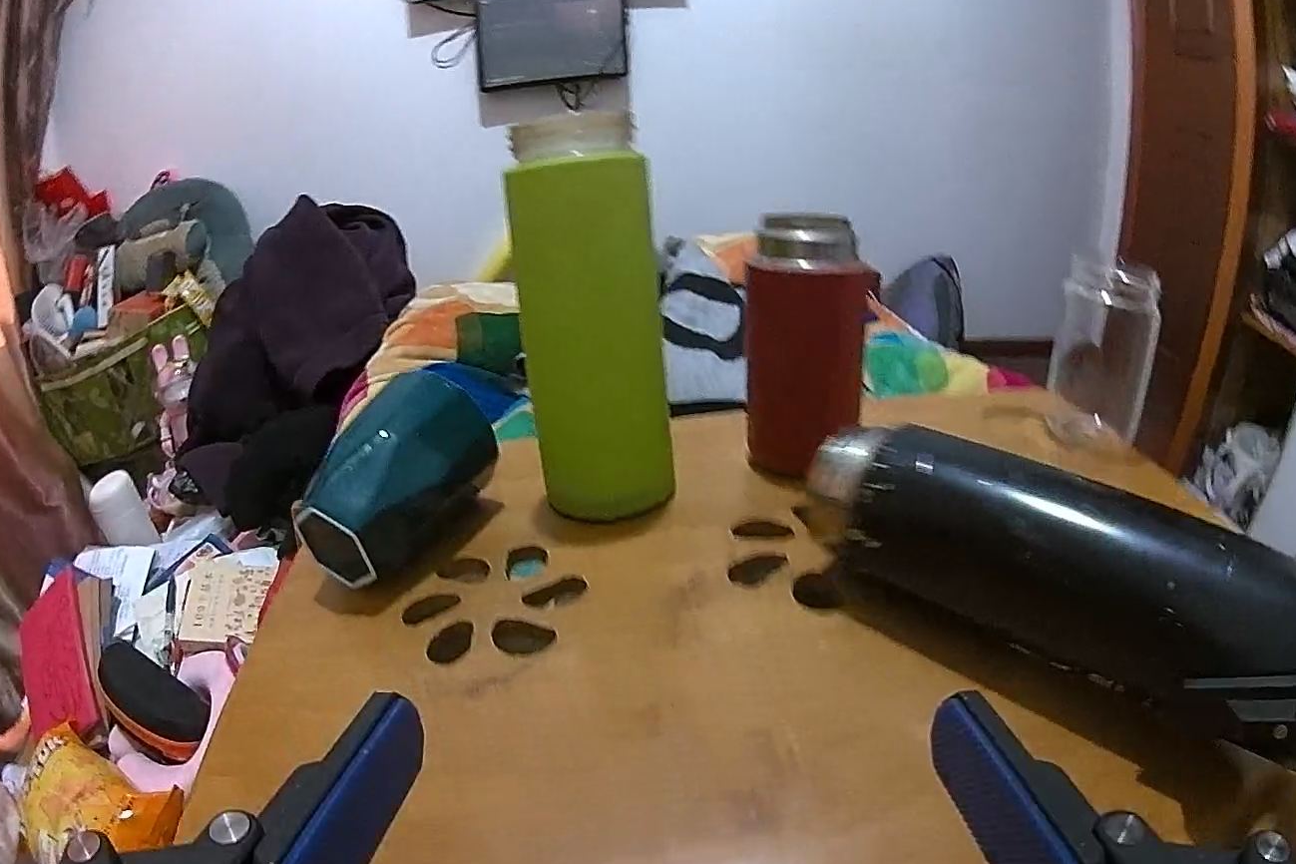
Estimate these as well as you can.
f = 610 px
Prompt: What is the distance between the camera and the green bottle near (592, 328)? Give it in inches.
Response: Approximately 9.5 inches.

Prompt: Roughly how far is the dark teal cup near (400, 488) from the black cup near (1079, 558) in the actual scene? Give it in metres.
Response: Approximately 0.253 metres.

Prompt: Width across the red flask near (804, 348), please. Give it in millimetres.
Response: Approximately 57 millimetres.

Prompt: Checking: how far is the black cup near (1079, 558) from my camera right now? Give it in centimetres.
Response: Approximately 15.5 centimetres.

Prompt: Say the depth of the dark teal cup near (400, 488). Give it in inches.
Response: Approximately 9.5 inches.

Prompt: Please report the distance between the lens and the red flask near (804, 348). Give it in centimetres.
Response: Approximately 27.3 centimetres.

